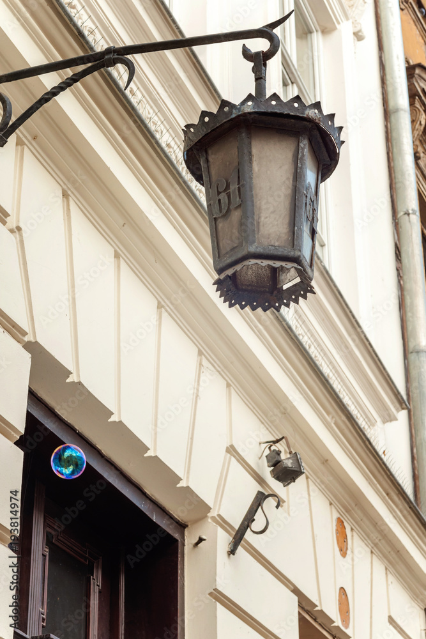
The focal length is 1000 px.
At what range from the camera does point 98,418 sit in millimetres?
4715

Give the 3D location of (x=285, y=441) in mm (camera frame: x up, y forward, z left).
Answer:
(-796, 6477, -469)

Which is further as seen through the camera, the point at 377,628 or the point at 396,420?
the point at 396,420

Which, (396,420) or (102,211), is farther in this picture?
(396,420)

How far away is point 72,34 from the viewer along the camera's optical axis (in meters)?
4.55

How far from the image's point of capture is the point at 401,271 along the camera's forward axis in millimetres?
10367

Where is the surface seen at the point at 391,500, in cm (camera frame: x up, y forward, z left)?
(-143, 784, -141)

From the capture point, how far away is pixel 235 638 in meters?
5.32

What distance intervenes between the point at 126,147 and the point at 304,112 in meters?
1.43

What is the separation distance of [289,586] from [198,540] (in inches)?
41.1

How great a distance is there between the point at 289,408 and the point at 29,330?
8.77 ft

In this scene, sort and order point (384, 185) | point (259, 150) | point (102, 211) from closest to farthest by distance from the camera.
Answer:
point (259, 150) < point (102, 211) < point (384, 185)

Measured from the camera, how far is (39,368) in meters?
4.36

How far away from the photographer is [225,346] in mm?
5848

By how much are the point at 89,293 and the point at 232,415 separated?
5.12 feet

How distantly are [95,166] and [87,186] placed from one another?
0.11m

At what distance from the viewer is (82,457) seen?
475 centimetres

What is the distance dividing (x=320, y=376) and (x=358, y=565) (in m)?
1.62

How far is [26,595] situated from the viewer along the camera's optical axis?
443cm

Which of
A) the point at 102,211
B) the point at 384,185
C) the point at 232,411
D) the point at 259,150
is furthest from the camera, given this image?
the point at 384,185

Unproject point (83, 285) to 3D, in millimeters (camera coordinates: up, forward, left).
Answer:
(160, 4668, 605)

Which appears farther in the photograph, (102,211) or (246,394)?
(246,394)

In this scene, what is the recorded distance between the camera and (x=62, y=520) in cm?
493
